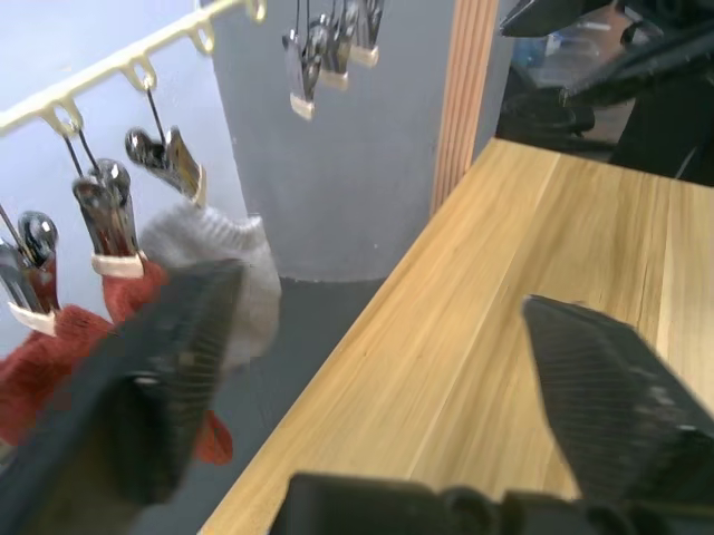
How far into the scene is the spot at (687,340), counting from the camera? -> 324 mm
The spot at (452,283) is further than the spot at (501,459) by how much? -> 120 mm
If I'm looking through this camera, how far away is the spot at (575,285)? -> 379 mm
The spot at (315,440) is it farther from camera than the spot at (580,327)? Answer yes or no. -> Yes
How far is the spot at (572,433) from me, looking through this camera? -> 83 mm
